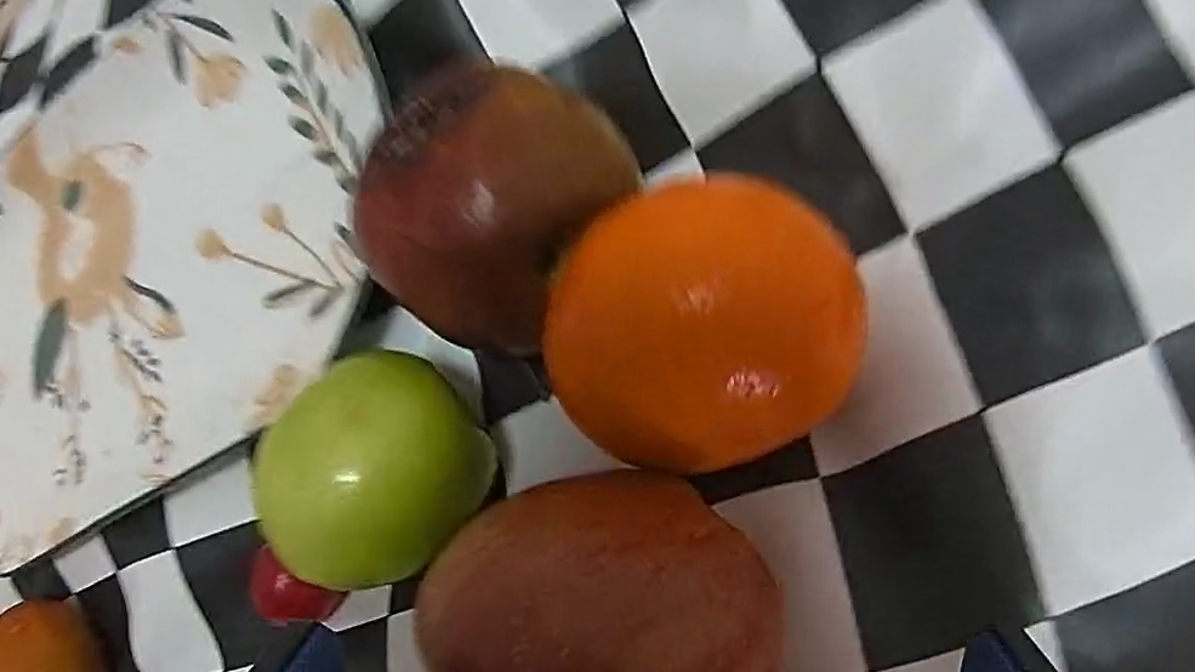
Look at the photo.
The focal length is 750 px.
lens-to-plate distance	21cm
distance camera to the green apple at (376, 462)	15cm
width (the orange at (706, 315))	6cm
closest between the orange at (706, 315) and the small red fruit at (282, 599)	the orange
